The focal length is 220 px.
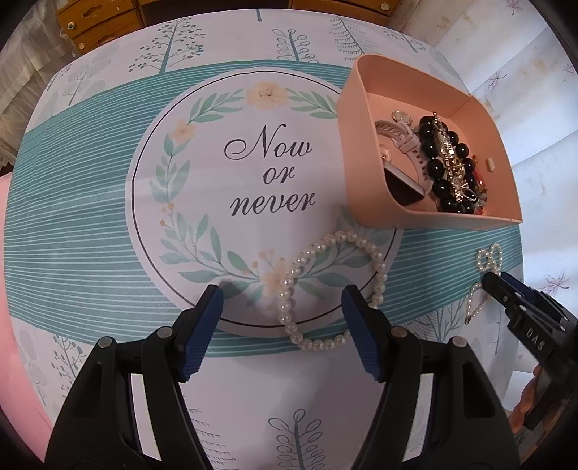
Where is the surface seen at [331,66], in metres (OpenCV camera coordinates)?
(0.046, -0.154, 0.168)

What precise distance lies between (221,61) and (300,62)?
0.073m

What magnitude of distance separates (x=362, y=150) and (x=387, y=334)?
0.098 meters

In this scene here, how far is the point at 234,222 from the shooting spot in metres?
0.132

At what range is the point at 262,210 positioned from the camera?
0.136 m

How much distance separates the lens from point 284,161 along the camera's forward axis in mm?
143

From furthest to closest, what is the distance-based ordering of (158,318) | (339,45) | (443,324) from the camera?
(339,45), (443,324), (158,318)

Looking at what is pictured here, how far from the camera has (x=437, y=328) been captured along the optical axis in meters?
0.137

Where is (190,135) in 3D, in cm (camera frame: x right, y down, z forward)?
(-6.6, -6.6, 13.9)

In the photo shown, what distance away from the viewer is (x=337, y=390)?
12.0 centimetres

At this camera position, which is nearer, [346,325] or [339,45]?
[346,325]

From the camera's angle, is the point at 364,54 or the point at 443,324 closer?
the point at 364,54

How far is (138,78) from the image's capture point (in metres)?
0.143

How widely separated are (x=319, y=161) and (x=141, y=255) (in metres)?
0.135

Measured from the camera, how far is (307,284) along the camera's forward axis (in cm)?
13.1

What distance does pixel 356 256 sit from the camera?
138mm

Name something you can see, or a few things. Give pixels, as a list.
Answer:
- round pearl bracelet (361, 246)

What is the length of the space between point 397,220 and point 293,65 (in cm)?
16.1
